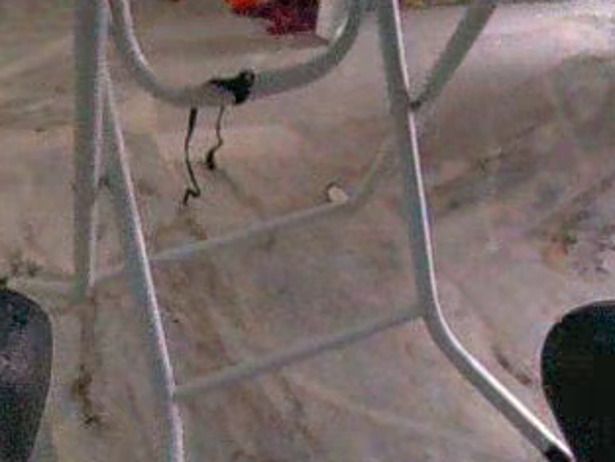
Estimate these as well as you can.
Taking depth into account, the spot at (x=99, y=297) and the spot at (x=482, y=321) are 541 mm apart.
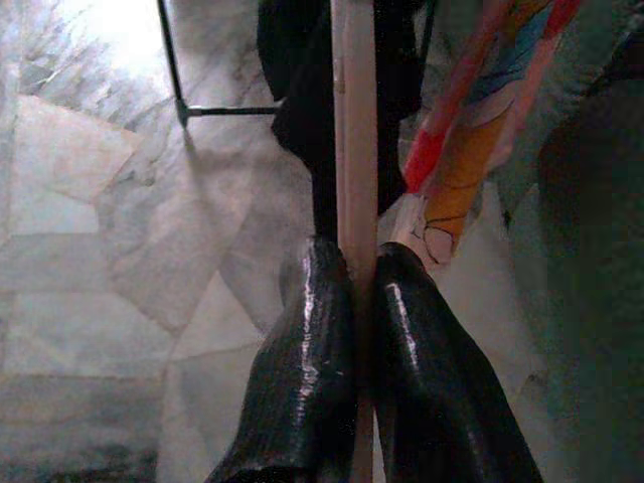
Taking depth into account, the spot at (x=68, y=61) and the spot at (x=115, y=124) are 252 mm apart.
